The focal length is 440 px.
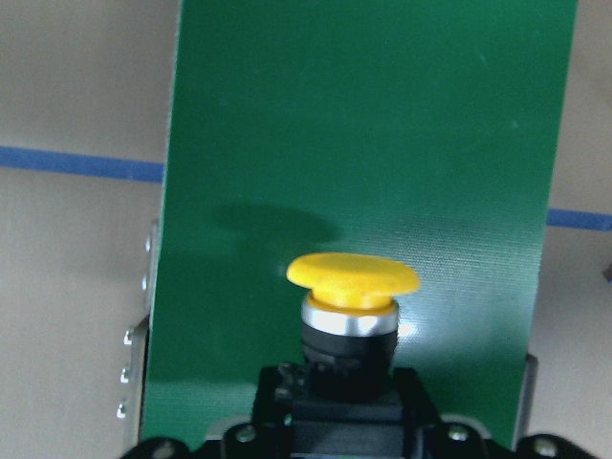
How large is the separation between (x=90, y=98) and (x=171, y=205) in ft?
0.342

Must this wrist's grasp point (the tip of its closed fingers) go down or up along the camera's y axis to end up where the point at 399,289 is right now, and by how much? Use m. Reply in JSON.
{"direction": "up", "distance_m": 0.040}

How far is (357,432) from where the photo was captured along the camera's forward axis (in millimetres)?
124

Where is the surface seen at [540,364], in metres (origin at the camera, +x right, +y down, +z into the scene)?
(0.139, 0.082, 0.266)

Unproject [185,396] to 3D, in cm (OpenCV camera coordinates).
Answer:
(-4.6, 6.2, 16.3)

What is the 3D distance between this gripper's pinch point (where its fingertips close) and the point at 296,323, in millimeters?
29

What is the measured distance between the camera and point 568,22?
0.171 m

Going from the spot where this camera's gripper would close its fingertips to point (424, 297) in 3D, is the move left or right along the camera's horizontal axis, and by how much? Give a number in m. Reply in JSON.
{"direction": "right", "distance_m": 0.033}

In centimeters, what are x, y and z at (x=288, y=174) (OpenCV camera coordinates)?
(-0.8, -2.0, 16.2)

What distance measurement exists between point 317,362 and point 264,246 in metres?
0.048

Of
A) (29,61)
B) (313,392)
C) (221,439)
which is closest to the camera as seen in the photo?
(221,439)

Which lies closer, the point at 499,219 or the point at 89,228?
the point at 499,219

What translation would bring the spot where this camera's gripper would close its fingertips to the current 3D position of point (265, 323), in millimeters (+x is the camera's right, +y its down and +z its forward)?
(-29, -23, 5)

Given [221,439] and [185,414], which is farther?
[185,414]

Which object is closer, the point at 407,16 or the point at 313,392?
the point at 313,392

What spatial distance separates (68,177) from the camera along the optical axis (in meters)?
0.222

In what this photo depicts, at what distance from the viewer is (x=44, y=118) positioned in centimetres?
21.8

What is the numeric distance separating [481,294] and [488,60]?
0.090 m

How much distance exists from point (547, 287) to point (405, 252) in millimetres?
141

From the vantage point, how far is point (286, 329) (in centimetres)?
16.6

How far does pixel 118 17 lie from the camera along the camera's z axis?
21.9 cm

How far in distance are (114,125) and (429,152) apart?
15.6 cm

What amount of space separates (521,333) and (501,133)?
8.1 centimetres

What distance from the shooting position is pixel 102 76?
0.722 ft

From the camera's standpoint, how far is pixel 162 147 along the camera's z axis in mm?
227

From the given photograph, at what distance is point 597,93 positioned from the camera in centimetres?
25.7

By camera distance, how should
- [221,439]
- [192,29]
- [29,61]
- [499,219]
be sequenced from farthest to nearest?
[29,61] → [499,219] → [192,29] → [221,439]
